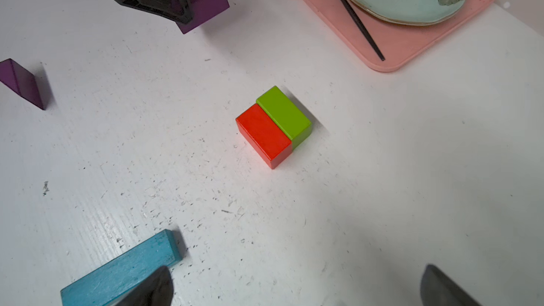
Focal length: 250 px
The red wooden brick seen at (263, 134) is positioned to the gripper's left.
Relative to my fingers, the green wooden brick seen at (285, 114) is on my left.
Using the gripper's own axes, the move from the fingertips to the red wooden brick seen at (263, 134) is 37 mm to the left, 26 mm down and 168 mm forward.
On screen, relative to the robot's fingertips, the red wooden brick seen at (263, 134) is higher.
